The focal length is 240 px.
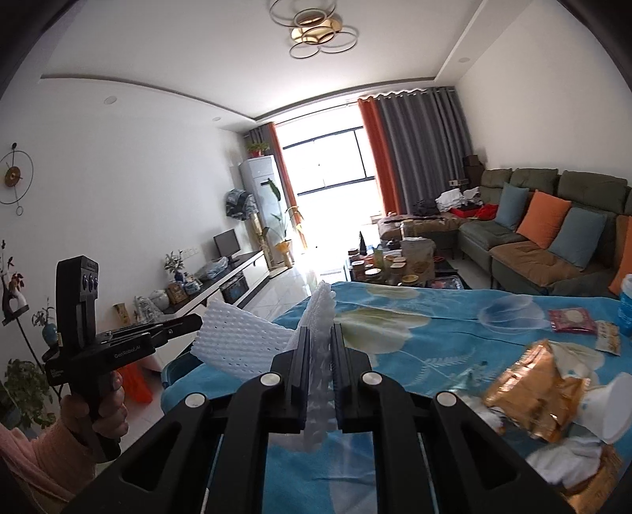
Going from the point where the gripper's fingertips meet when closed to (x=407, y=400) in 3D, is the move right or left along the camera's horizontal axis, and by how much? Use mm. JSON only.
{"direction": "right", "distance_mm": 27}

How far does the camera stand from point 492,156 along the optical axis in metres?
2.188

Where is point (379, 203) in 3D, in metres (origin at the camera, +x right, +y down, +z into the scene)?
(0.937, -1.092, 3.569)

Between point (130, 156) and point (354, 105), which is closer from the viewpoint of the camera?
point (130, 156)

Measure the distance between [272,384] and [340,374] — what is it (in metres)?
0.025

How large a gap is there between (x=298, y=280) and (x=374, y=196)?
2.024 metres

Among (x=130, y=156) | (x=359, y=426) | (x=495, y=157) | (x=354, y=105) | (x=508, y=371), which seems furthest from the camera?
(x=354, y=105)

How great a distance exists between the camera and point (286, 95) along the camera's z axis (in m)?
2.507

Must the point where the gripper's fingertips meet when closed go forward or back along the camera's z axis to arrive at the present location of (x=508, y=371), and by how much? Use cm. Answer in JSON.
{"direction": "forward", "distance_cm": 3.9}

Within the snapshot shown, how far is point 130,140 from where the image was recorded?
4.963 ft

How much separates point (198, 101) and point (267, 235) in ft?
6.730

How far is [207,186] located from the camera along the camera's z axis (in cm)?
264.3

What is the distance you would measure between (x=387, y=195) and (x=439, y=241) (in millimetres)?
1491

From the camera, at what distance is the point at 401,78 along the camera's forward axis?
235.2cm

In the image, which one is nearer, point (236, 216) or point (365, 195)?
point (236, 216)

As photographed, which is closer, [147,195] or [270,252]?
[147,195]

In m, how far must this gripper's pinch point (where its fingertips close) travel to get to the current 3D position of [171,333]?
0.179

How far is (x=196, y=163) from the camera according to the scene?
246.0 cm

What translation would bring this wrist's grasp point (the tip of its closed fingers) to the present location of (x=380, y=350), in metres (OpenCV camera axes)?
(0.082, 0.066, 0.177)

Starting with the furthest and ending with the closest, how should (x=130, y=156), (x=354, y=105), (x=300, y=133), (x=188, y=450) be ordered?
1. (x=300, y=133)
2. (x=354, y=105)
3. (x=130, y=156)
4. (x=188, y=450)

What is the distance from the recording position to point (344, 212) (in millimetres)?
4042

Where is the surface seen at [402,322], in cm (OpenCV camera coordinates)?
(12.8, 7.5, 34.9)

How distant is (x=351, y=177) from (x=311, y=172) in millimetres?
670

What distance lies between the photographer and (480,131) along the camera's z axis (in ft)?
7.464

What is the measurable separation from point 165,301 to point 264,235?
1.823 meters

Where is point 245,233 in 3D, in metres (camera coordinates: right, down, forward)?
(-1.035, -0.576, 3.310)

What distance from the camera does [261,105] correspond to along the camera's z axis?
262.8cm
